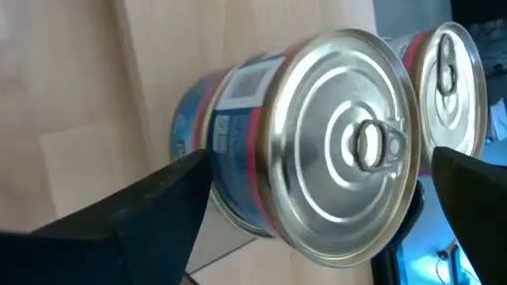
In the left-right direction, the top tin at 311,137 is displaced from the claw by 0.2 centimeters left.
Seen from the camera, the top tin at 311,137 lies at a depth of 10.7 centimeters.
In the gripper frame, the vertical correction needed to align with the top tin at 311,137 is 1.1 centimeters up.
